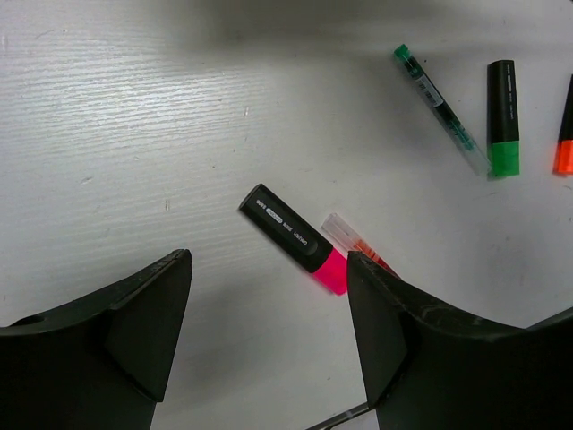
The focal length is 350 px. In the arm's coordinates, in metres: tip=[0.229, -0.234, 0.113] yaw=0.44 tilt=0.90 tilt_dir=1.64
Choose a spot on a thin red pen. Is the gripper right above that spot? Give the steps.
Thin red pen: at (351, 240)
Going straight down, the gripper lands at: (212, 233)
Offset right in the picture ≈ 0.109 m
Offset up in the picture ≈ -0.009 m
Picture right, in the arm's axes = (cos(yaw), sin(yaw)) = (cos(0.44), sin(0.44)) = (0.905, 0.426)
Picture up, in the arm's axes = (-sin(yaw), cos(yaw)) = (-0.426, 0.905)
Move = offset right · picture right + offset up · picture up = 0.109 · (0.905, 0.426) + (-0.009) · (-0.426, 0.905) = (0.102, 0.038) m
New position = tip + move = (0.229, -0.234) + (0.102, 0.038) = (0.331, -0.196) m
Distance to move = √(0.102² + 0.038²) = 0.109 m
Lined up (within 0.02 m)? 0.109 ≥ 0.02, so no
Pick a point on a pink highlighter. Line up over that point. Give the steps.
Pink highlighter: at (288, 229)
Going straight down, the gripper lands at: (212, 233)
Offset right in the picture ≈ 0.051 m
Offset up in the picture ≈ 0.002 m
Picture right, in the arm's axes = (cos(yaw), sin(yaw)) = (cos(0.44), sin(0.44)) = (0.905, 0.426)
Picture up, in the arm's axes = (-sin(yaw), cos(yaw)) = (-0.426, 0.905)
Move = offset right · picture right + offset up · picture up = 0.051 · (0.905, 0.426) + 0.002 · (-0.426, 0.905) = (0.045, 0.024) m
New position = tip + move = (0.229, -0.234) + (0.045, 0.024) = (0.274, -0.210) m
Distance to move = √(0.045² + 0.024²) = 0.051 m
Lined up before moving (within 0.02 m)? 0.051 ≥ 0.02, so no
